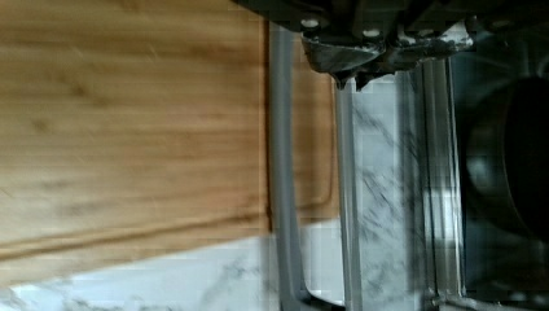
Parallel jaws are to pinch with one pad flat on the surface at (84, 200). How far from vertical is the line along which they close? approximately 2°
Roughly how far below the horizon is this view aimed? approximately 57°
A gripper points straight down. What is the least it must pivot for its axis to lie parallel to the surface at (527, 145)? approximately 26°
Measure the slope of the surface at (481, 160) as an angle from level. approximately 76°
